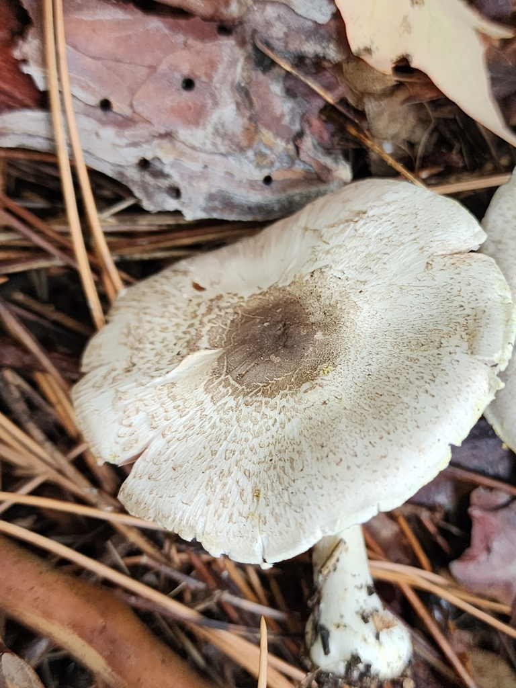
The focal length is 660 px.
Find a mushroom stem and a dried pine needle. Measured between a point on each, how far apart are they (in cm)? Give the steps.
Mushroom stem: at (351, 613), depth ≈ 14.8 cm
Dried pine needle: at (337, 107), depth ≈ 15.8 cm
Difference in the image plane ≈ 11.7 cm
Depth difference = 15.8 - 14.8 = 1.0 cm
Straight-line distance = √(difference in the image plane² + depth difference²) = √(11.7² + 1.0²) = 11.7 cm
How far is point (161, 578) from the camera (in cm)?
15.8
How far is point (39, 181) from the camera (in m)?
0.18
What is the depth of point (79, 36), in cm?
14.6
